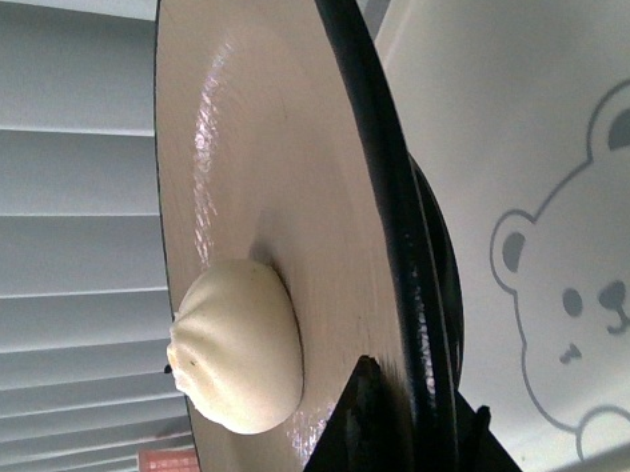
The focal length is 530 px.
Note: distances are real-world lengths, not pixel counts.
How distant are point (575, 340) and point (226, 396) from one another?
0.124m

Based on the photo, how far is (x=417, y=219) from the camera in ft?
0.208

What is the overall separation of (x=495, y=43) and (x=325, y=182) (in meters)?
0.144

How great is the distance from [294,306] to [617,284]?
105 mm

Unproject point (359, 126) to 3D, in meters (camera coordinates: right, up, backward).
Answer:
(0.006, 0.014, -0.067)

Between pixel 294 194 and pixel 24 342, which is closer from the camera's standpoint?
pixel 294 194

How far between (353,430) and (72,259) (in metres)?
0.597

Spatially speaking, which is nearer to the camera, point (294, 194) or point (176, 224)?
point (294, 194)

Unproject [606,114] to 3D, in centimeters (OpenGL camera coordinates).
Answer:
(9.6, 4.0, -17.1)

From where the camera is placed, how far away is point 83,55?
0.402 m

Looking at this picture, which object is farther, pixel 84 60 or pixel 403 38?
pixel 84 60

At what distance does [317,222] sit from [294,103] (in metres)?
0.031

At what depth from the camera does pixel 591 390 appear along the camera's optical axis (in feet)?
0.585

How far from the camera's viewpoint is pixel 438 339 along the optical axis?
0.065 metres

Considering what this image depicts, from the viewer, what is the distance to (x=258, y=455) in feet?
0.648

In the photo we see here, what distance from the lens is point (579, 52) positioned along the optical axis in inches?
7.15

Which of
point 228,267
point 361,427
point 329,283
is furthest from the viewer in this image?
point 228,267

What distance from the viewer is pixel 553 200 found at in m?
0.196

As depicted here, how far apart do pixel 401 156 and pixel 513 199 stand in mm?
171

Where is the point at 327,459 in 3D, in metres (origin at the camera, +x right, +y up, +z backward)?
(0.002, -0.030, -0.069)

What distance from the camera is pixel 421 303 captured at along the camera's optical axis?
64mm

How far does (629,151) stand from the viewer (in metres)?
0.162

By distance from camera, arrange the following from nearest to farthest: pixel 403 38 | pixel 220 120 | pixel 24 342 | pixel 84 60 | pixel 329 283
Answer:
pixel 329 283 → pixel 220 120 → pixel 403 38 → pixel 84 60 → pixel 24 342
